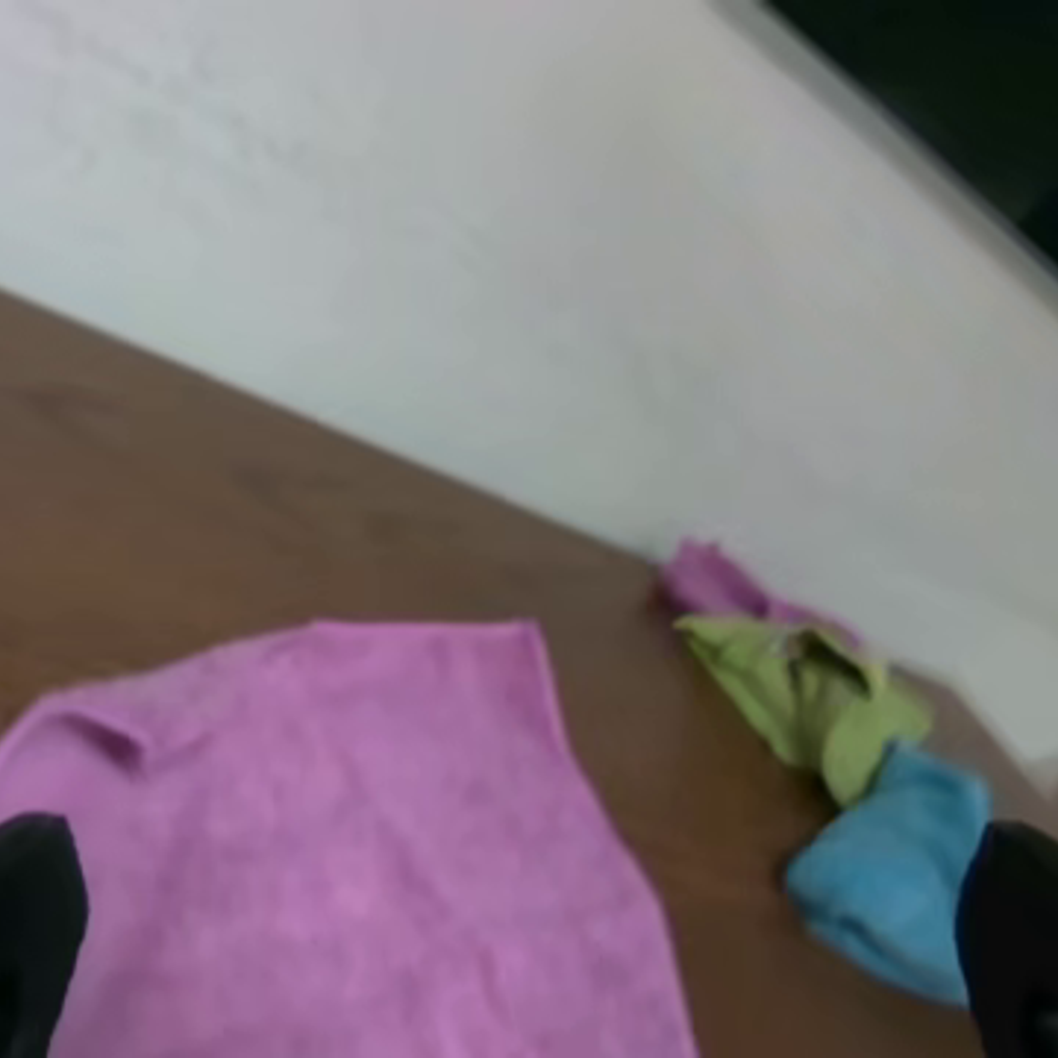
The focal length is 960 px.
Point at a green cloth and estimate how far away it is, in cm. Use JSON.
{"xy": [830, 709], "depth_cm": 65.3}
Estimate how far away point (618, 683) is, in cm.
61.6
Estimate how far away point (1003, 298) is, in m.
0.780
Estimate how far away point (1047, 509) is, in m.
0.945
